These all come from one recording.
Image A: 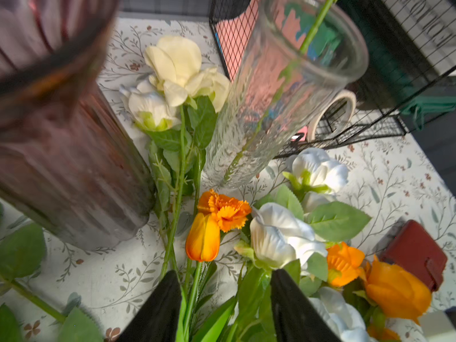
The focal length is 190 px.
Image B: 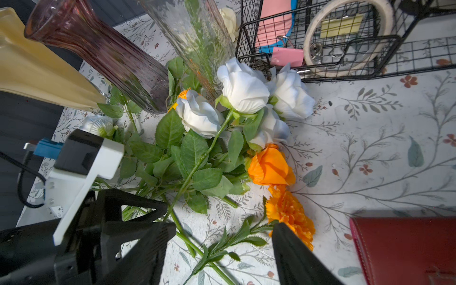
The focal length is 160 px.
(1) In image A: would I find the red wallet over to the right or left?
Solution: Right.
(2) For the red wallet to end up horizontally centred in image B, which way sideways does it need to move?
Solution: Left.
